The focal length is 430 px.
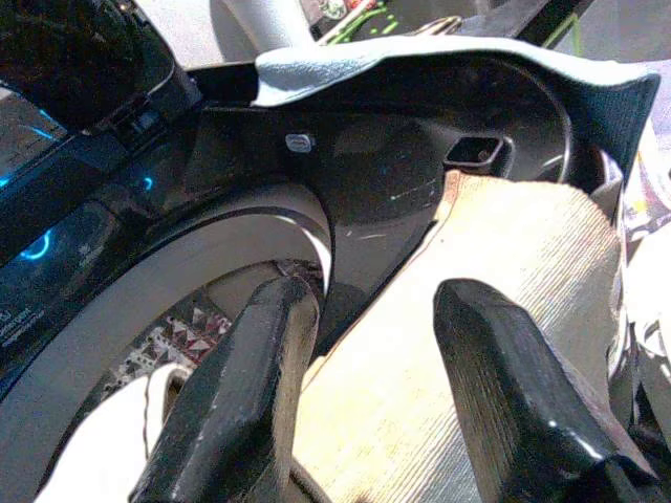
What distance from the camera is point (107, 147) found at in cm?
46.4

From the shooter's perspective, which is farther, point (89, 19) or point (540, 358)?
point (89, 19)

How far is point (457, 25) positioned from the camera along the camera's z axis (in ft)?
2.291

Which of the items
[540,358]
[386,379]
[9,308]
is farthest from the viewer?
[9,308]

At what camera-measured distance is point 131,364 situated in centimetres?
60.0

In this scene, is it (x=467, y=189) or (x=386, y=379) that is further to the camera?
(x=467, y=189)

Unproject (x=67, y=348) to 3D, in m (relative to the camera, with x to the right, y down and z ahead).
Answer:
(-0.330, 0.119, 0.510)

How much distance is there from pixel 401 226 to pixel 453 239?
4.7 cm

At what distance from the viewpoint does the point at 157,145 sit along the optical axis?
495 mm

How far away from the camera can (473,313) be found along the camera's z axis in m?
0.079

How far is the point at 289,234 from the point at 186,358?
0.320 meters

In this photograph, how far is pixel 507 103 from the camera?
0.756ft

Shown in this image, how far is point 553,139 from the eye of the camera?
217mm

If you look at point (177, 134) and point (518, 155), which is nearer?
point (518, 155)

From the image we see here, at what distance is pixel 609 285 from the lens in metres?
0.196

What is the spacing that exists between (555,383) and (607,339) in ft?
0.628

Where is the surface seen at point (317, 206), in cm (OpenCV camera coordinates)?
(-2.1, -4.2, 40.8)

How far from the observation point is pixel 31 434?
0.484m

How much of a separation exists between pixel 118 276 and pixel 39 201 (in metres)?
0.127

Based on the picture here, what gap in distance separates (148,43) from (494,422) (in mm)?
513

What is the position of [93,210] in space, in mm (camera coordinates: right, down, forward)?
(-281, -47, 481)

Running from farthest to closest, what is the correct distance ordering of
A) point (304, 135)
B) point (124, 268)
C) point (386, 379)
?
point (124, 268) → point (304, 135) → point (386, 379)

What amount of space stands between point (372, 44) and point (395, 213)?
111 millimetres
